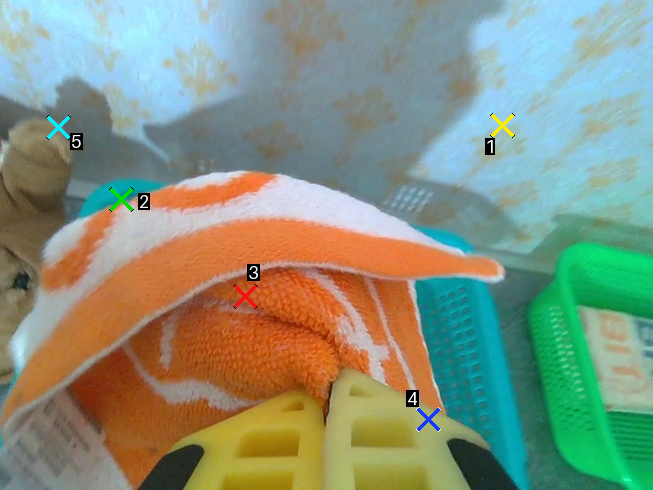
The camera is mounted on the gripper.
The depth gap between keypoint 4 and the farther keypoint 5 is 23.7 cm.
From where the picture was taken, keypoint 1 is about 37.3 cm away.
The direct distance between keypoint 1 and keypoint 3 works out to 36.4 cm.
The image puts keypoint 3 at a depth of 8.5 cm.
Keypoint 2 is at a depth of 31.5 cm.
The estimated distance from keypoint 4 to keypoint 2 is 30.9 cm.
